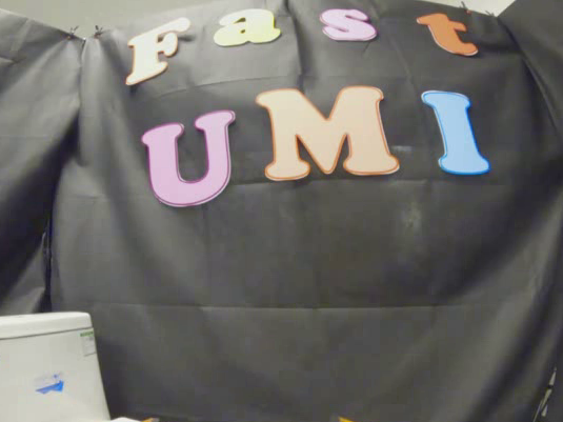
Let me know the depth of the surface at x=190, y=46. Report lengths in cm. Tell me briefly.
Looks like 103.6 cm.
How far from the camera would you say the surface at x=151, y=416 is, in cm? Answer in a sentence.
I'd say 77.6 cm.
camera to the surface at x=312, y=39 distance pls
Report lengths in cm. Answer in a sentence.
Its depth is about 97.8 cm.
Need depth of the surface at x=216, y=69 from the camera. Report lengths in cm. Answer in a sentence.
It's 98.6 cm away.
From this vantage point, how far off is the surface at x=285, y=352, in cm? Tell me briefly.
About 79.6 cm from the camera.
how far the surface at x=151, y=416 from the surface at x=216, y=69
Report lengths in cm. Tell me briefly.
Looks like 122.1 cm.
